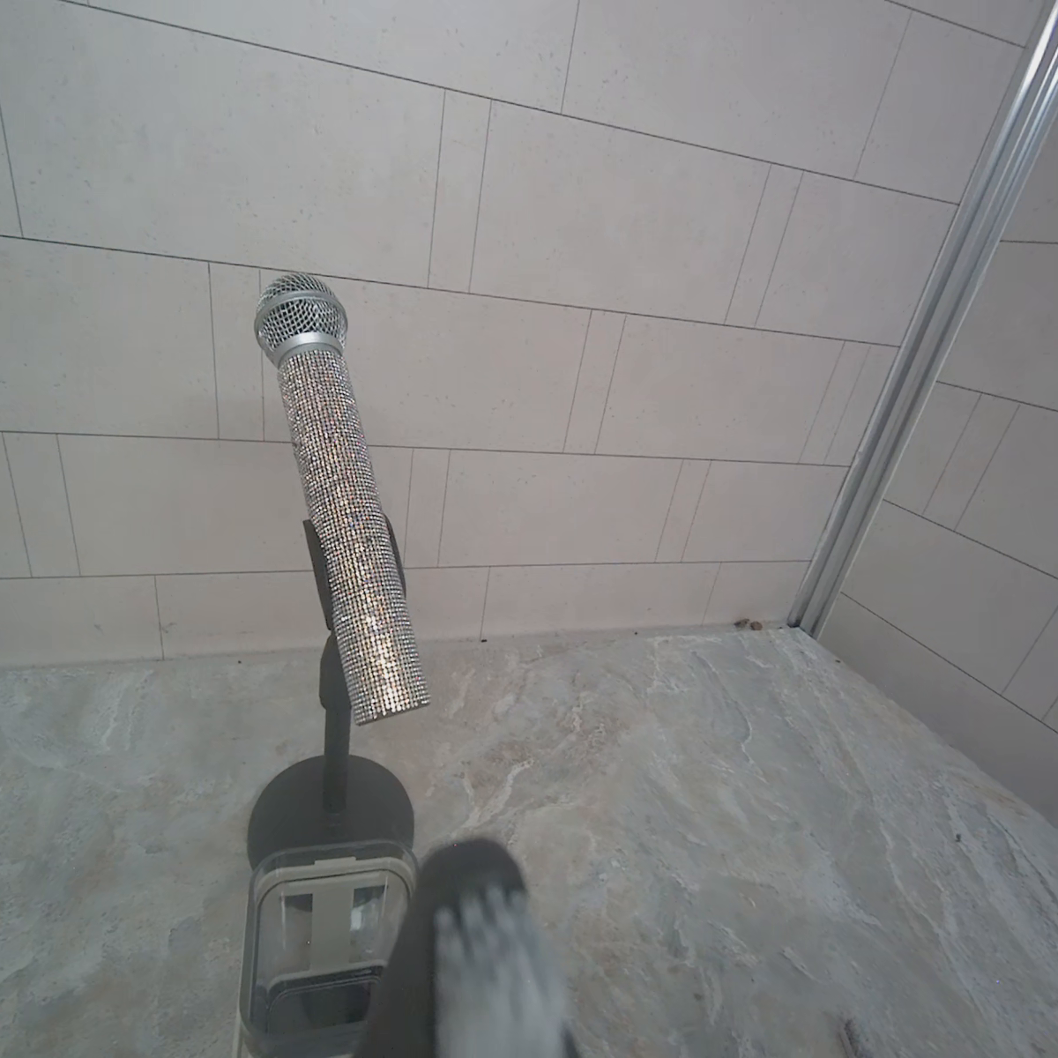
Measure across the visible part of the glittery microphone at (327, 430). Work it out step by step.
Real size ≈ 21.4 cm
Edges: (288, 275), (399, 711)
Apparent size = √((399 - 288)² + (711 - 275)²) = 450 px
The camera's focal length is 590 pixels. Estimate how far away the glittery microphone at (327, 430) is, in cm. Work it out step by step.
Distance from the camera = focal length × real size / apparent size = 590 × 21.4 / 450 = 28.1 cm
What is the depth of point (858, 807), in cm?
49.2
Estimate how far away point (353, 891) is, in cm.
28.8
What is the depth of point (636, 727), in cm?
53.9
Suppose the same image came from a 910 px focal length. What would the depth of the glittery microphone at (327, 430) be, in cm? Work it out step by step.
Distance from the camera = focal length × real size / apparent size = 910 × 21.4 / 450 = 43.3 cm
